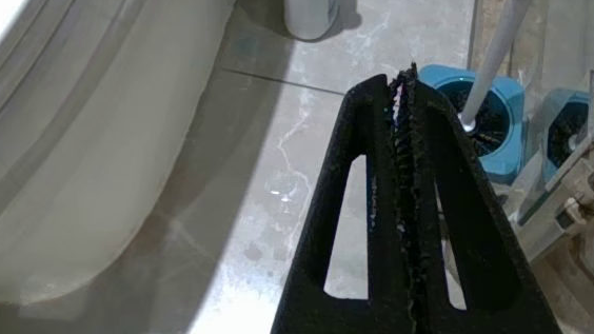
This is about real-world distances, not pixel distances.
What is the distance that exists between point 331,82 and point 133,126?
0.833 ft

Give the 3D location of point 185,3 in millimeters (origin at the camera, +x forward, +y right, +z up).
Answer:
(728, -120, 176)

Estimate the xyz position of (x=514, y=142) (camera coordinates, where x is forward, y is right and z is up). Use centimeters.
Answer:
(59.0, 19.0, 2.2)

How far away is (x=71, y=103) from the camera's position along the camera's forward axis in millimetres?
421

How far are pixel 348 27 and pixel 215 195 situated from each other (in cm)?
27.1

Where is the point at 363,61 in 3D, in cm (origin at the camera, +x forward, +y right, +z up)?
(82.8, 8.0, 13.0)

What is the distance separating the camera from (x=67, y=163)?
0.562 meters

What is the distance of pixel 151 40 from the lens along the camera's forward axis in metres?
0.675

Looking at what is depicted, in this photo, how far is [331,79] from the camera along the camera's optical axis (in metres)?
0.820

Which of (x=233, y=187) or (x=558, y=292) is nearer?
(x=558, y=292)

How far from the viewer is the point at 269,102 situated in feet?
2.646

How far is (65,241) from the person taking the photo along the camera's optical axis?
645 millimetres

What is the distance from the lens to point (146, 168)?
723mm

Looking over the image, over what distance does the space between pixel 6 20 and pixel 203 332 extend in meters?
0.453

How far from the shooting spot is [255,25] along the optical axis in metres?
0.846

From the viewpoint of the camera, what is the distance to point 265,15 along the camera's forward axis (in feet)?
2.798

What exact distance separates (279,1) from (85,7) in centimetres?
49.8

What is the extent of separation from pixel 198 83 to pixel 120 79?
24.0cm

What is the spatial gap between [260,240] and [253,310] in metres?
0.074
